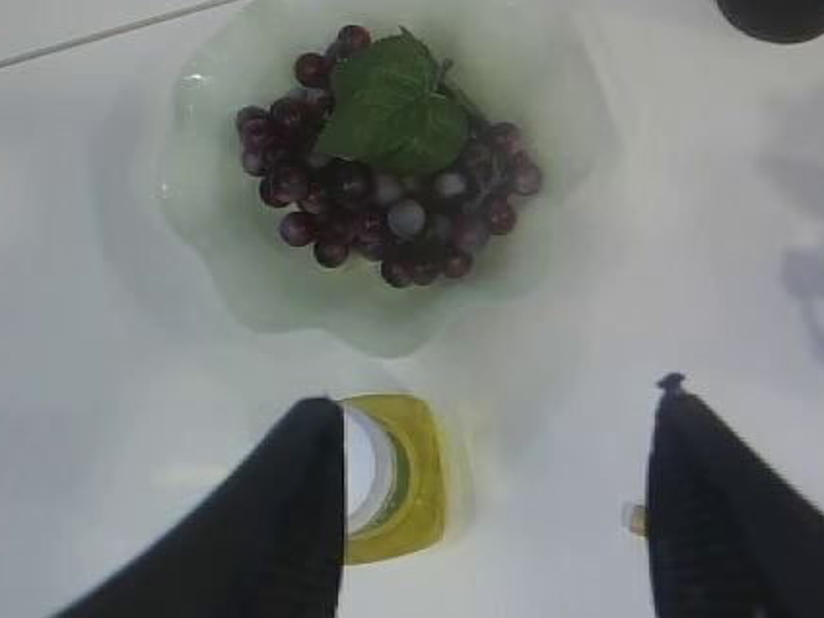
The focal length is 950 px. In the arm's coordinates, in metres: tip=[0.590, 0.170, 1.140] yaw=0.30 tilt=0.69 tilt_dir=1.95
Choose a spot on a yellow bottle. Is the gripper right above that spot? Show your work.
Yellow bottle: pixel (405, 477)
Where the gripper would land: (534, 519)
Gap right in the image ≈ -0.041 m
Gap up in the image ≈ 0.011 m
Image right, in the arm's axes = (cos(yaw), sin(yaw)) = (cos(0.30), sin(0.30)) = (0.955, 0.296)
Image up, in the arm's axes = (-sin(yaw), cos(yaw)) = (-0.296, 0.955)
Move = gap right · image right + gap up · image up = -0.041 · (0.955, 0.296) + 0.011 · (-0.296, 0.955) = (-0.042, -0.002) m
Goal = tip + move = (0.590, 0.170) + (-0.042, -0.002) = (0.548, 0.168) m
Distance to move = √((-0.042)² + (-0.002)²) = 0.042 m
Lined up (within 0.02 m)? 0.042 ≥ 0.02, so no
